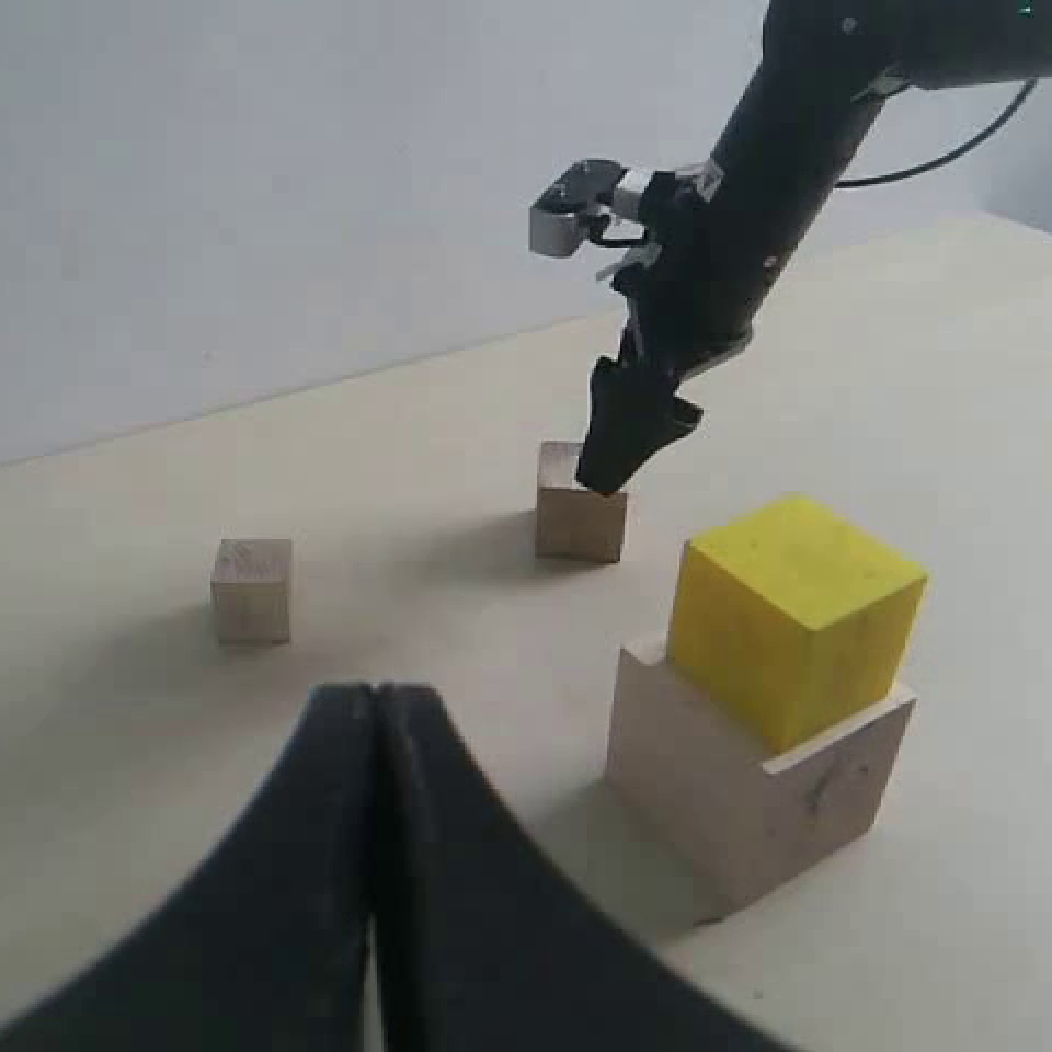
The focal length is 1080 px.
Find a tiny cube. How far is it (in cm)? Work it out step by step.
Location: (253, 579)
Edges: (252, 540), (252, 643)
Apparent size = 643 - 540 = 103 px
Real size: about 5.4 cm
Distance from the camera = focal length * real size / apparent size = 1080 * 5.4 / 103 = 56.6 cm
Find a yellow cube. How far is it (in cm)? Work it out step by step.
Location: (794, 603)
Edges: (684, 558), (890, 683)
Apparent size = sqrt((890 - 684)^2 + (683 - 558)^2) = 241 px
Real size: about 8.9 cm
Distance from the camera = focal length * real size / apparent size = 1080 * 8.9 / 241 = 39.9 cm
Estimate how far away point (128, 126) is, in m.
0.650
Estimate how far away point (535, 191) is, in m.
0.806
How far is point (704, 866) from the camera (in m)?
0.442
